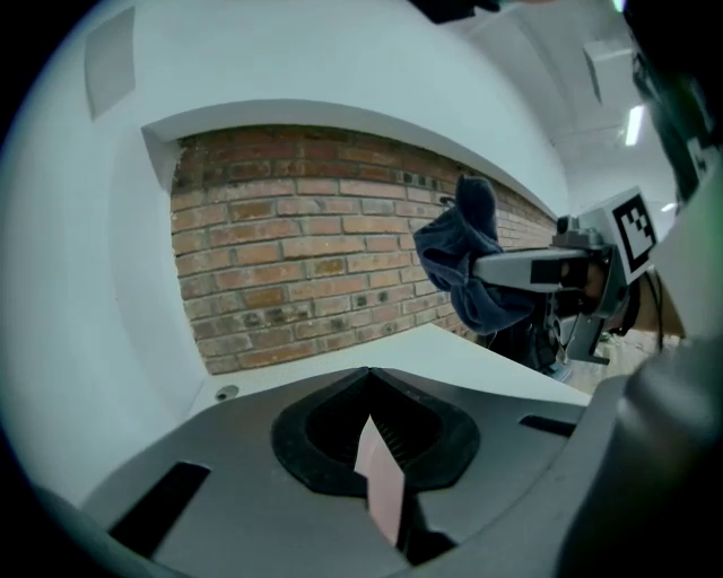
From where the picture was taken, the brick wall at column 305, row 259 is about 455 mm away.
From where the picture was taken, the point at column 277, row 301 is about 437 mm away.
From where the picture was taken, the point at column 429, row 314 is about 668 mm away.
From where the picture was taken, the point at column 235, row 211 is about 361 mm away.
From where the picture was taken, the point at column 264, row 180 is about 376 mm away.
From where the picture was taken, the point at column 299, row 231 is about 436 mm away.
